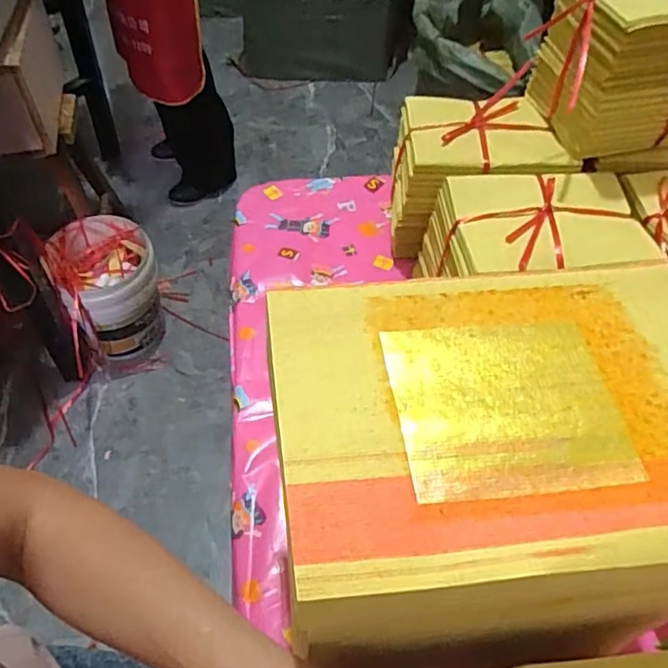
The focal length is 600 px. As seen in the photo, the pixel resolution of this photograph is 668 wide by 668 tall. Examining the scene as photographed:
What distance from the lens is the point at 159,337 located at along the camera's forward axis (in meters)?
1.485

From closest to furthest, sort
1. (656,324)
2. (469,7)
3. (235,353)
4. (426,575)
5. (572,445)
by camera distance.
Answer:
(426,575) < (572,445) < (656,324) < (235,353) < (469,7)

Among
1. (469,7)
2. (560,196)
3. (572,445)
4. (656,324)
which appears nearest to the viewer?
(572,445)

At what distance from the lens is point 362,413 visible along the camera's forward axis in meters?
0.294

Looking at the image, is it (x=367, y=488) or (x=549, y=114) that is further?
(x=549, y=114)

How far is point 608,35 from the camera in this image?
0.502 metres

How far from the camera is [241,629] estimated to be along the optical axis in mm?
331

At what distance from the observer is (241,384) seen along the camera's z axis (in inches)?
22.95

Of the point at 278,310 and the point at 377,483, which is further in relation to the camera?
the point at 278,310

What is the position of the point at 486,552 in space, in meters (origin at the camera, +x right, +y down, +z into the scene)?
(0.063, 0.092, 0.262)

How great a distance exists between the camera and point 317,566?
0.828 ft

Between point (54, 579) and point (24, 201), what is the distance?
1.543 metres

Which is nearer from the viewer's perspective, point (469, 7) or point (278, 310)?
point (278, 310)

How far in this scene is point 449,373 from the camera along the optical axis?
311 mm

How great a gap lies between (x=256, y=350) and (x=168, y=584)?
0.291m

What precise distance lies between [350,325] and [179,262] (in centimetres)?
145.3

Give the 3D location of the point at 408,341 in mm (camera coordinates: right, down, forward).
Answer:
(38, 4, 320)

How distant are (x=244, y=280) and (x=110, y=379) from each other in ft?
3.046

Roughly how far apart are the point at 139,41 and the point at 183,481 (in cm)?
104.7

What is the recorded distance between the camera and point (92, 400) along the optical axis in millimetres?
1403

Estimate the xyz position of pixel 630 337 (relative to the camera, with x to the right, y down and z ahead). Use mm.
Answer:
(154, 2, 332)

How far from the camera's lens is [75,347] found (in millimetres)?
1341

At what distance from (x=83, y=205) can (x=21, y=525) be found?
1.523 metres
